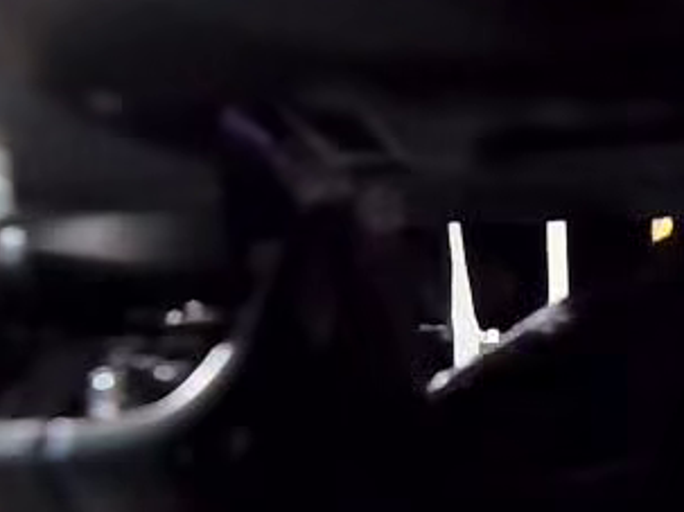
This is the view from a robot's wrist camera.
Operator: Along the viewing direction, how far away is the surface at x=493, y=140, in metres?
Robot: ~0.048 m.
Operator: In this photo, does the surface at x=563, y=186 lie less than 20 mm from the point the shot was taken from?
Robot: Nope.
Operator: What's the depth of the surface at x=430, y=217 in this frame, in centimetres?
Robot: ~5.6 cm.
